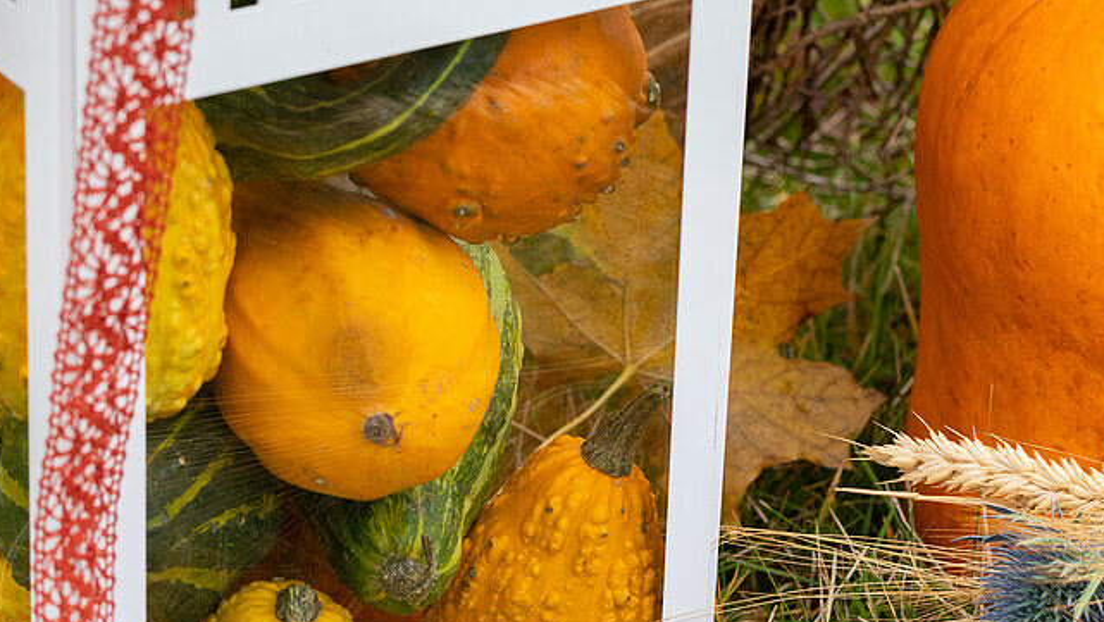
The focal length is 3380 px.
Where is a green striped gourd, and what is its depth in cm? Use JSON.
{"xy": [433, 510], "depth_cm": 104.5}
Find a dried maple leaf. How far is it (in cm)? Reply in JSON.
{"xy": [634, 311], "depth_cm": 106.3}
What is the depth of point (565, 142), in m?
1.010
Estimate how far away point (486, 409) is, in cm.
103.4
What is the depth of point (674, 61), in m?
1.027
